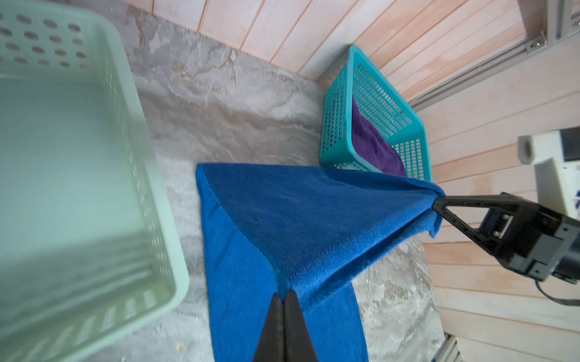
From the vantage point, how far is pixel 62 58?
0.200m

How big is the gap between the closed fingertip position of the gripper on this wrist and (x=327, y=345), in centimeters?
33.8

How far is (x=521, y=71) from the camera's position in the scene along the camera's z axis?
534mm

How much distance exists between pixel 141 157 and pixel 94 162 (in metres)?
0.088

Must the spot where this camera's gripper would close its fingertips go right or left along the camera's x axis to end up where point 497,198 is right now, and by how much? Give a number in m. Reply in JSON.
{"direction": "right", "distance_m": 0.259}

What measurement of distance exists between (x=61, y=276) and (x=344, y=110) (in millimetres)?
439

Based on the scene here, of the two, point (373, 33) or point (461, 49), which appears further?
point (461, 49)

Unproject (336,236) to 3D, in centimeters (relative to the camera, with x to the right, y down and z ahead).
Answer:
(3.8, 3.4, 14.6)

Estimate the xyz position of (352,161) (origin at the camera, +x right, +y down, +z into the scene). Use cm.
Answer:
(12.6, -4.2, 37.4)

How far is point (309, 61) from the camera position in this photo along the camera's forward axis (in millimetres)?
451

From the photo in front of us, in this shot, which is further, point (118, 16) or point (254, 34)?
point (254, 34)

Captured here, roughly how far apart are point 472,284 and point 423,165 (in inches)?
15.73

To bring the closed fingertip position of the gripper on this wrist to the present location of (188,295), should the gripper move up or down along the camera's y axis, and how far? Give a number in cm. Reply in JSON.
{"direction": "down", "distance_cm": 7.4}

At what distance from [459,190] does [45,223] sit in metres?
0.905

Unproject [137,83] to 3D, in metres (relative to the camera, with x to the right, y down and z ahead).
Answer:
(-0.191, -0.126, 0.265)

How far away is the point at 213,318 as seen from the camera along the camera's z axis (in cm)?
25.3

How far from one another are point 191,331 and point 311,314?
0.615 ft

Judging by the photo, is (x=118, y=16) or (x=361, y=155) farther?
(x=361, y=155)

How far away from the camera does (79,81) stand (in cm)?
22.5

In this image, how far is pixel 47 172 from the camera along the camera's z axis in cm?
19.9

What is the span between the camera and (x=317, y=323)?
344 mm

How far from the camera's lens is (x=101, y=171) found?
0.222 m

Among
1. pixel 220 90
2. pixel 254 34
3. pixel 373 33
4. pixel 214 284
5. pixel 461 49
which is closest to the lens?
pixel 214 284

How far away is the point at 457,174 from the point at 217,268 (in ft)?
2.496

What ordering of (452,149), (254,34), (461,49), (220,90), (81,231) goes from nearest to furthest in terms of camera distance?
(81,231), (220,90), (254,34), (461,49), (452,149)

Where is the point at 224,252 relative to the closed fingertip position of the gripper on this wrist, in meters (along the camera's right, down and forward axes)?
(-0.071, 0.023, 0.152)

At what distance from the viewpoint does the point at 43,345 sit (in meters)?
0.158
